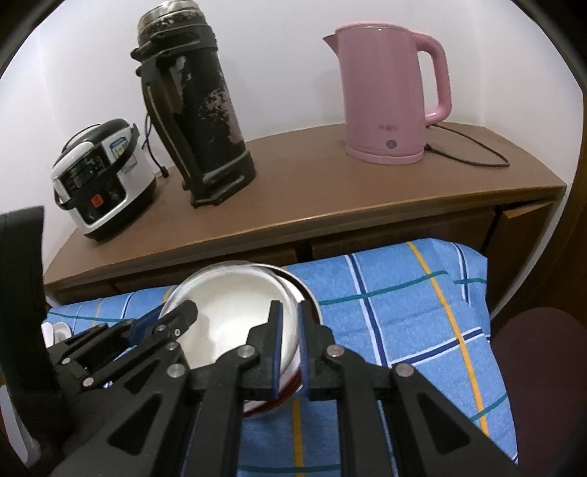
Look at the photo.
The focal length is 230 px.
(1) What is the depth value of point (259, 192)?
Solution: It's 315mm away.
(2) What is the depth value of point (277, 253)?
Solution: It's 281mm away.
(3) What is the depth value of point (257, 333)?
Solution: It's 95mm away.
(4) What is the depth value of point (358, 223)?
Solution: It's 252mm away.
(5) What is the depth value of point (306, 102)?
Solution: It's 479mm away.
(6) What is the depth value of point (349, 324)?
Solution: It's 196mm away.
